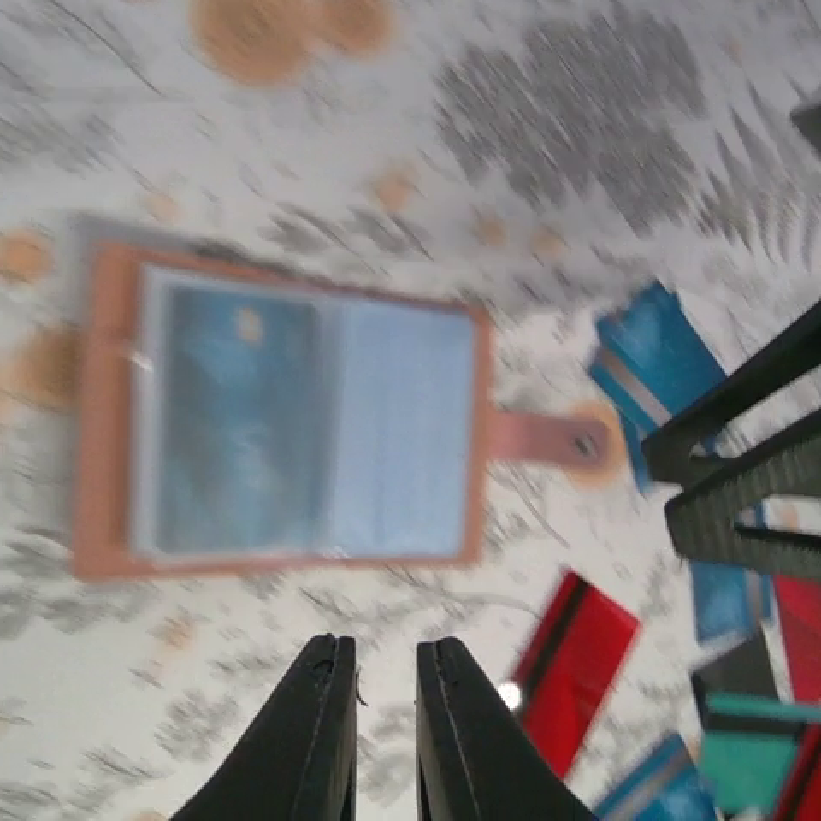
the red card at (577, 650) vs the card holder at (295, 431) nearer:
the card holder
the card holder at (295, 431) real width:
10.1 cm
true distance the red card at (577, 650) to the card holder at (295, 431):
16.6 cm
